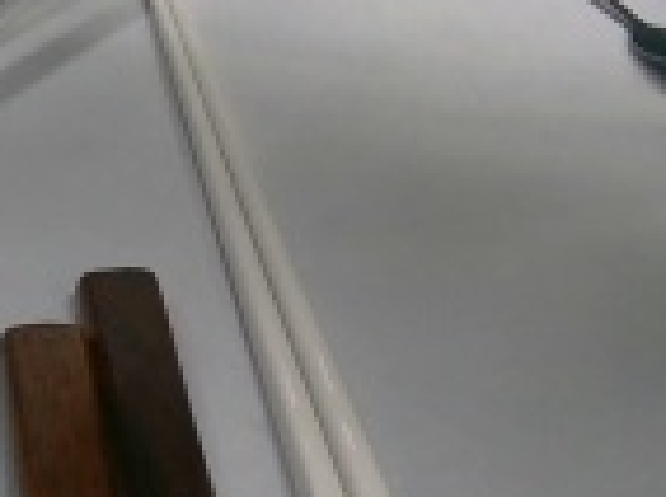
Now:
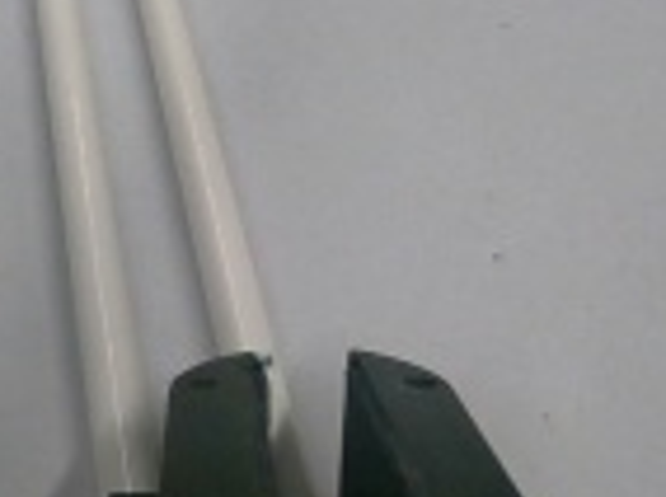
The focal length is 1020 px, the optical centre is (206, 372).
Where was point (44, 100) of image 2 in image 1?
[179, 140]
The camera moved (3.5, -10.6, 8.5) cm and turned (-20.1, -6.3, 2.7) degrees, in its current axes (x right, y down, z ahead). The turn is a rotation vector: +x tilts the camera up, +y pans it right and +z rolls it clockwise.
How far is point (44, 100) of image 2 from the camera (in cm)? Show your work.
Same point in image 1: (179, 140)
Lens distortion: small
Without the rotation = (179, 140) rotated by (20.1, 6.3, -2.7) degrees = (275, -291)
Shift in y = -291 − 100 = -391 px
Pixels from centre = -291 − 372 = -663 px
Depth = (focal length × move down − pixels from centre × move ahead) / shift = (1020 × (-10.6) − (-663) × 8.5) / (-391) = (-10812 − (-5635.5)) / (-391) = -5176.5 / (-391) = 13.2 cm
